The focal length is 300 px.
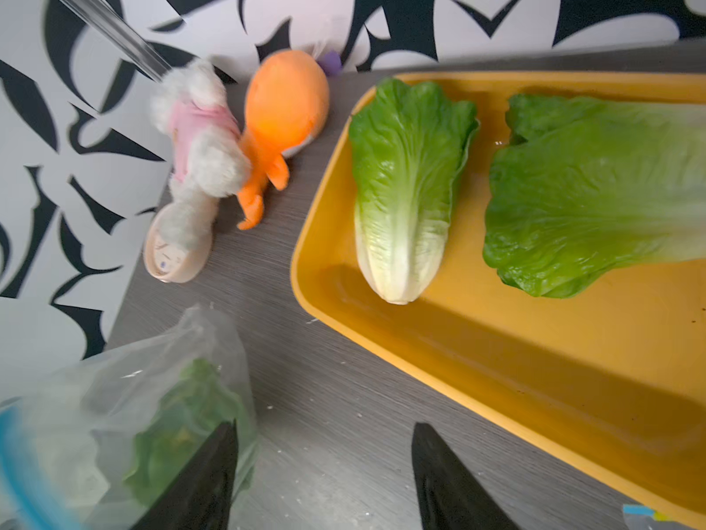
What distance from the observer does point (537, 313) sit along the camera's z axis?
10.59 inches

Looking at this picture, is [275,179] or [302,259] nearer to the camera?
[302,259]

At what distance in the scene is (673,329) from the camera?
0.764ft

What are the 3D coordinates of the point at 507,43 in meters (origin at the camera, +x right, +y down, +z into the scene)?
(0.168, -0.226, 0.341)

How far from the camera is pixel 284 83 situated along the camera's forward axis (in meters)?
0.329

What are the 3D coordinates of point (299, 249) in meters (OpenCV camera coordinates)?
(-0.056, -0.015, 0.303)

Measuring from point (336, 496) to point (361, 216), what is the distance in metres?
0.269

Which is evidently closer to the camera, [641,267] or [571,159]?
[571,159]

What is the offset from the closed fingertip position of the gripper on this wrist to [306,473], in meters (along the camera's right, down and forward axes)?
(-0.046, 0.165, 0.230)

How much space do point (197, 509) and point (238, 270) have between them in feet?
1.295

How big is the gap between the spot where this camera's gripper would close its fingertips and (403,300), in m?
0.189

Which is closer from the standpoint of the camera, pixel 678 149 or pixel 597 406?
pixel 678 149

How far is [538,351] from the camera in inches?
10.35

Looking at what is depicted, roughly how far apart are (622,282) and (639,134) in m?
0.110

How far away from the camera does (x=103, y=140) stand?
52.1 centimetres

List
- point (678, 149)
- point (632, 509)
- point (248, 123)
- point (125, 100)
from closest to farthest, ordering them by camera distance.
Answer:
point (678, 149) → point (632, 509) → point (248, 123) → point (125, 100)

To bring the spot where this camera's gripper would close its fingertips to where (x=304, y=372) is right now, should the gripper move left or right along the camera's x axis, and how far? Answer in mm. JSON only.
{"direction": "left", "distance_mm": 53}

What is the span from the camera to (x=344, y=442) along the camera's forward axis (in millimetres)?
317

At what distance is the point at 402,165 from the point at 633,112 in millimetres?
146

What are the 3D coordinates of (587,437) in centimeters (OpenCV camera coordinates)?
(16.9, 11.7, 22.8)

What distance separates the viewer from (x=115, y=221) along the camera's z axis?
566mm

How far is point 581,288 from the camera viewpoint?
9.06 inches

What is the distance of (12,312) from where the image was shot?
462mm

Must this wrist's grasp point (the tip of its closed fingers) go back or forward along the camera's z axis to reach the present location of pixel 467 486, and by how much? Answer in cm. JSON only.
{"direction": "back", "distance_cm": 2.6}

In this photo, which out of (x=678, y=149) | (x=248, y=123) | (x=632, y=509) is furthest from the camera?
(x=248, y=123)

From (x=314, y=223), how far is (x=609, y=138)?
231mm

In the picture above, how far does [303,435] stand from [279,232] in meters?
0.244
